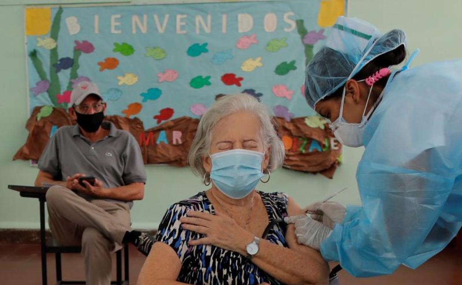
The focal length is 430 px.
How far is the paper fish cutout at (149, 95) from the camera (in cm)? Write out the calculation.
Endpoints: (141, 97), (161, 91)
True span ≈ 19.3 cm
Span in the image = √((161 - 141)² + (97 - 91)²) = 21 px
Distance from the camera = focal length · true span / span in the image = 430 · 19.3 / 21 = 395.2 cm
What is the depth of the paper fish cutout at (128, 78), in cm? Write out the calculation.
Endpoints: (116, 78), (138, 78)
True span ≈ 19.8 cm
Span in the image = 138 - 116 = 22 px
Distance from the camera = focal length · true span / span in the image = 430 · 19.8 / 22 = 387.0 cm
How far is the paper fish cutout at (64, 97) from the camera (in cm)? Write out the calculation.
Endpoints: (56, 96), (70, 96)
True span ≈ 13.2 cm
Span in the image = 70 - 56 = 14 px
Distance from the camera = focal length · true span / span in the image = 430 · 13.2 / 14 = 405.4 cm
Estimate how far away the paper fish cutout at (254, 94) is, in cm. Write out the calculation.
Endpoints: (241, 91), (261, 101)
True span ≈ 19.4 cm
Span in the image = √((261 - 241)² + (101 - 91)²) = 22 px
Distance from the camera = focal length · true span / span in the image = 430 · 19.4 / 22 = 379.2 cm
